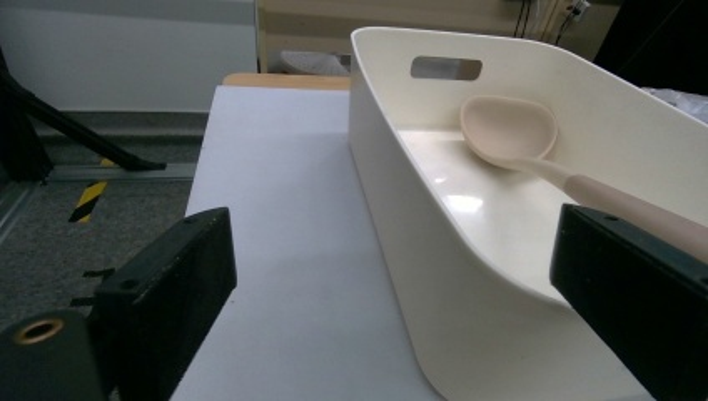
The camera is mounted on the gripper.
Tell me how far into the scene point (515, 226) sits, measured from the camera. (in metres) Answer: roughly 0.268 m
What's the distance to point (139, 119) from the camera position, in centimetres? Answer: roughly 137.3 cm
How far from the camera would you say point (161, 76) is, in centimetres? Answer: roughly 129.3 cm
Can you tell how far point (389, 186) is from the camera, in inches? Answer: roughly 7.4 in
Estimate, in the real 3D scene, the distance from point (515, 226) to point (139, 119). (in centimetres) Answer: roughly 148.6 cm
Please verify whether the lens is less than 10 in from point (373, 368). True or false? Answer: true
